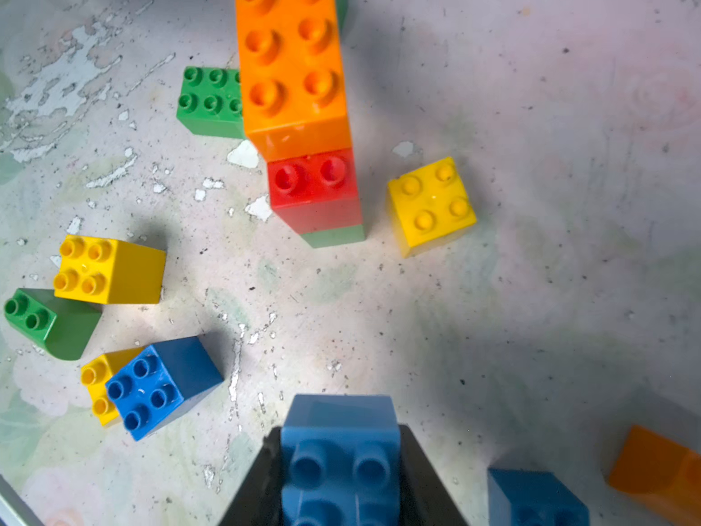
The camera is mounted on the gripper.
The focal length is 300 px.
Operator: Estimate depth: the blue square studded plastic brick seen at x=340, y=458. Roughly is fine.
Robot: Approximately 8 cm.
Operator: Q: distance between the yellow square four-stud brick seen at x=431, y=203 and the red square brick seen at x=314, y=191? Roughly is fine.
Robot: 6 cm
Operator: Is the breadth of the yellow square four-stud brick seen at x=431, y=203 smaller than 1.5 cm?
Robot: nope
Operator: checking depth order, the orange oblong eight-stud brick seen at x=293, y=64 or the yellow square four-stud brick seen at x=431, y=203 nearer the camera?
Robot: The closer one is the orange oblong eight-stud brick.
